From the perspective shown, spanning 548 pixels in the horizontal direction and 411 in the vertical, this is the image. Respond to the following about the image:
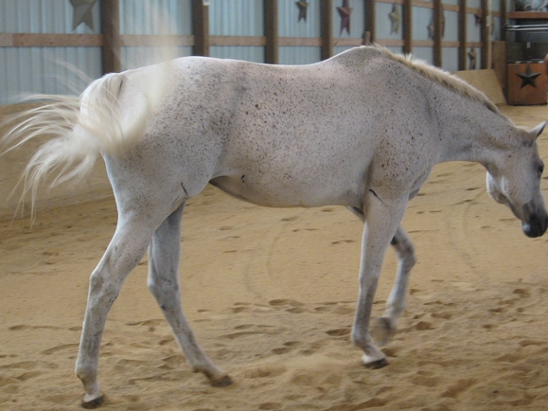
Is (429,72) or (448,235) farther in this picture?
(448,235)

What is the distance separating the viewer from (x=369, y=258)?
387 centimetres

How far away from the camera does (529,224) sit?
15.2 ft

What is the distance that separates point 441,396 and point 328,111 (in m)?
1.49

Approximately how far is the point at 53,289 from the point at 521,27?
62.5 ft

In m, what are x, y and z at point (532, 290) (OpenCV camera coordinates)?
(1.87, 0.61, 5.13)

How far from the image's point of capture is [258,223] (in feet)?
23.9

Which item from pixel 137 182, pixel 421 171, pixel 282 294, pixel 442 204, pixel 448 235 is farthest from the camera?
pixel 442 204

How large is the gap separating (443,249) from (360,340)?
2.50 meters

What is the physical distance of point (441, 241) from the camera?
6.43 meters

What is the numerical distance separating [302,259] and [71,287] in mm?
1901

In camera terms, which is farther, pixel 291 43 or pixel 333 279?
pixel 291 43

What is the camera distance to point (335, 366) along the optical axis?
3.86 m

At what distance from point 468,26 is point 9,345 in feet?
58.7

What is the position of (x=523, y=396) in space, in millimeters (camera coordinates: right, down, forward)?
(1176, 897, 3343)

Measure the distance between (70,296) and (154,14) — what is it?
267cm

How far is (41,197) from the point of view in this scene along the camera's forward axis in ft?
25.6

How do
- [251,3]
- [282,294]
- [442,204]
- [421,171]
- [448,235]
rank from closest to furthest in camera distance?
1. [421,171]
2. [282,294]
3. [448,235]
4. [442,204]
5. [251,3]

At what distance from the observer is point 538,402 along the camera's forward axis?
10.6 ft

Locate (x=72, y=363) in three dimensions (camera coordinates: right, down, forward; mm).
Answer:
(-1110, 868, 3911)

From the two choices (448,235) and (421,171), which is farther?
(448,235)

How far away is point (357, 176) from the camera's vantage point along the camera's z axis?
3.74 meters

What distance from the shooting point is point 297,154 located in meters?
3.47
